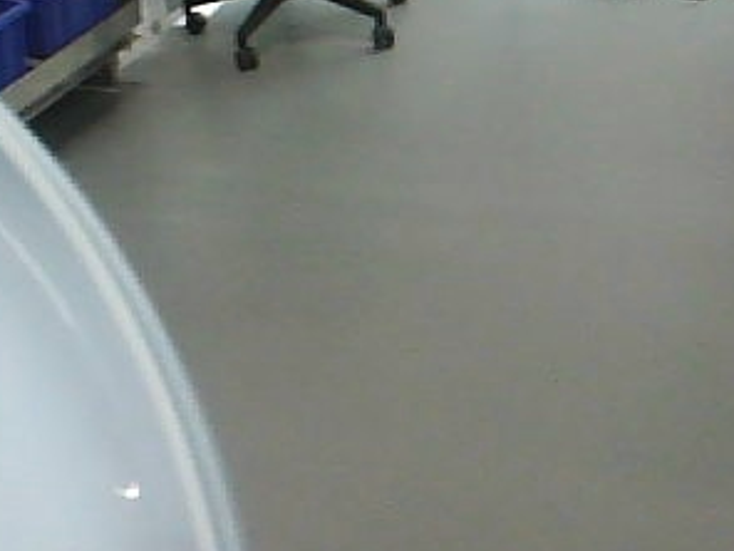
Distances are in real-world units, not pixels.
how far apart the point at <395, 132> and the point at <601, 465>
Answer in a sentence.
Answer:
The 3D distance between the point at <395, 132> and the point at <601, 465> comes to 1.22 metres.
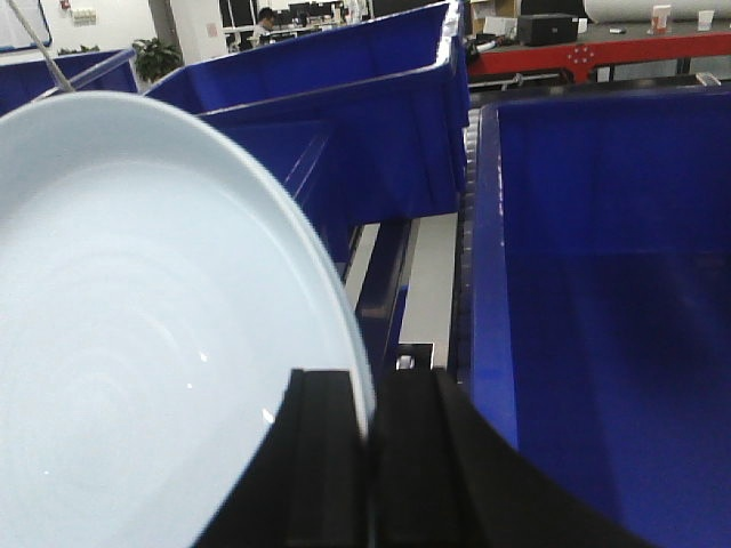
how far apart the pale bluish-white plate at <150, 344> and the point at <378, 355>
Answer in a sentence.
Answer:
The 3D distance between the pale bluish-white plate at <150, 344> and the point at <378, 355> comes to 0.34 metres.
